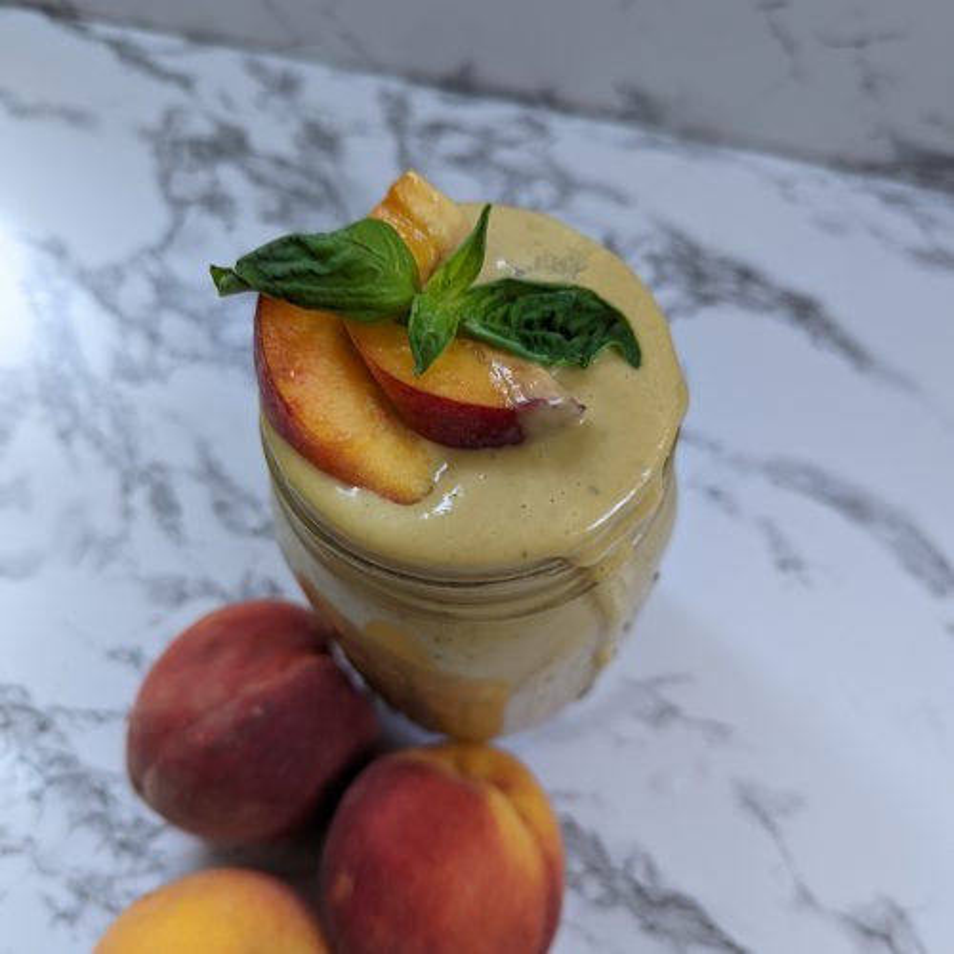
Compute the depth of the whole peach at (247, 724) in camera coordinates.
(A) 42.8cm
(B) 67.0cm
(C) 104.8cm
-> (A)
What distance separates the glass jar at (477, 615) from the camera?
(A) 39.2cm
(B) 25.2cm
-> (A)
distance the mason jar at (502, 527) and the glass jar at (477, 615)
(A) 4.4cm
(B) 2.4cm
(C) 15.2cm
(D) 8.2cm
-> (B)
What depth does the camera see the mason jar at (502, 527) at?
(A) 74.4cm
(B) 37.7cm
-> (B)
